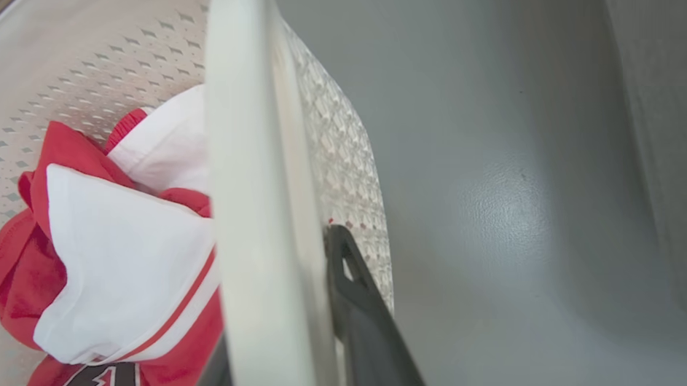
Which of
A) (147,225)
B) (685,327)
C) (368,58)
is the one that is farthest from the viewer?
(368,58)

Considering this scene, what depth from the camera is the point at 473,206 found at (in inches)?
12.15

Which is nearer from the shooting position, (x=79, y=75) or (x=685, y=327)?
(x=79, y=75)

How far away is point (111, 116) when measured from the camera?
215 mm

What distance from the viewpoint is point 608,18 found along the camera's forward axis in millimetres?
277

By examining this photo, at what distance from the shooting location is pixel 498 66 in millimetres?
310

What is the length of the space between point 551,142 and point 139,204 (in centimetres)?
29.1

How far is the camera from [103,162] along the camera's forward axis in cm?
18.4

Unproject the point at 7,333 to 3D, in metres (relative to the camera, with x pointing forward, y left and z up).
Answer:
(0.197, 0.215, -0.091)

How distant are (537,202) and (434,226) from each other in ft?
0.255

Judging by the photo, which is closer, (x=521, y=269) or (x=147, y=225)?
(x=147, y=225)

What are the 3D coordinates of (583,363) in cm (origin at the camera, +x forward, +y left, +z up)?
(27.9, -17.8, -12.8)

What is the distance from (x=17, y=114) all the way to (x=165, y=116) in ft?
0.337

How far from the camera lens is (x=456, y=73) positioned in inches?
12.61

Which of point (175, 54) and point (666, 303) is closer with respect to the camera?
point (175, 54)

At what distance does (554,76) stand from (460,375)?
249 millimetres

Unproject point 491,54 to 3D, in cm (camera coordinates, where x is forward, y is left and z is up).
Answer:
(31.2, -12.1, 11.4)

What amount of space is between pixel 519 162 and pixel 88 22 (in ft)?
0.984

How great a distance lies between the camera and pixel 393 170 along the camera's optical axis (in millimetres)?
332

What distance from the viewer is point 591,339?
27.8 cm

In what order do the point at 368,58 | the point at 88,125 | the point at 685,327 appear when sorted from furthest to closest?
1. the point at 368,58
2. the point at 685,327
3. the point at 88,125

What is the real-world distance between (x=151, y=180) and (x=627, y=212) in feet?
1.058

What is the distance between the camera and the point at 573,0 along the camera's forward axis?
294 millimetres
